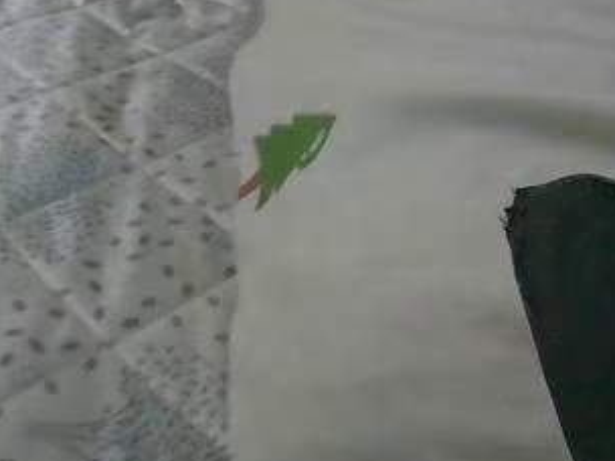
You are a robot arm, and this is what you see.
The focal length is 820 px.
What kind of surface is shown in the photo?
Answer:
Pale fabric beside a quilted, patterned cloth
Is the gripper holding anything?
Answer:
No, nothing can be seen held in a gripper here.
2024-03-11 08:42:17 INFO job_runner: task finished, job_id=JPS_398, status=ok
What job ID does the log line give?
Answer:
The job ID in the log line is JPS_398.
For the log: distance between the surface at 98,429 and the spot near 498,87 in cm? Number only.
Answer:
20.5
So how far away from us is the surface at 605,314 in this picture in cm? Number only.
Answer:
8.9
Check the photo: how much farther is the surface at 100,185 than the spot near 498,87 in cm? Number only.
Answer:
18.1
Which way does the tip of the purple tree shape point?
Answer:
The tree shape is green, not purple, and its tip points up and to the right.
